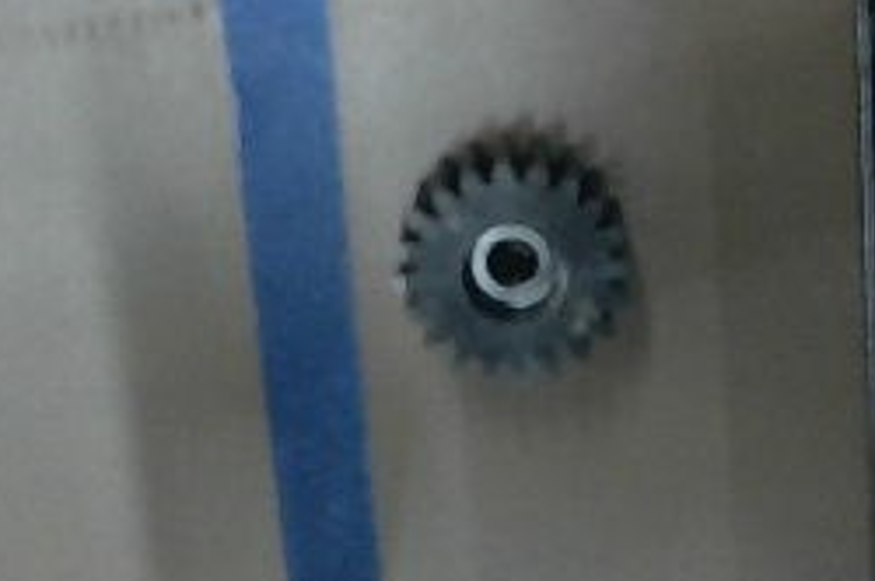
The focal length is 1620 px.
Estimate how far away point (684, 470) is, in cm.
16.6
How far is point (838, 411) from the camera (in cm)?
16.3
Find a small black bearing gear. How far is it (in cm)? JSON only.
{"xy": [519, 250], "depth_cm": 15.3}
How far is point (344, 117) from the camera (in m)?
0.155
